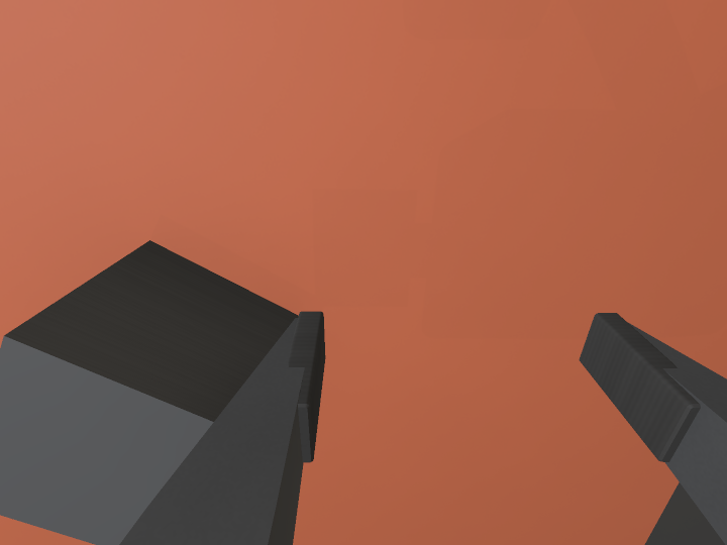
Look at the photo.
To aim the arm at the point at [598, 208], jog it 5.3 cm to the right and 2.8 cm up.
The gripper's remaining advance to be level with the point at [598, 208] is 3.3 cm.
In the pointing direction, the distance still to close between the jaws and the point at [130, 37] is 3.6 cm.
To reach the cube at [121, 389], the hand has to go left.
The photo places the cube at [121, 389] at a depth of 8.2 cm.
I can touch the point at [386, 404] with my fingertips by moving 1.7 cm to the left, 5.7 cm down and 2.9 cm forward.
